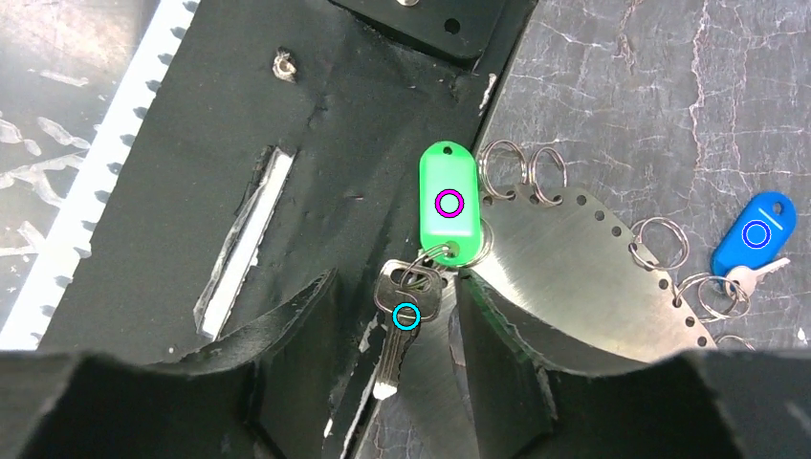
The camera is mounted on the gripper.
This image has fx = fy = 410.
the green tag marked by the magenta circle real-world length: 5 centimeters
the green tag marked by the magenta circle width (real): 2 centimeters
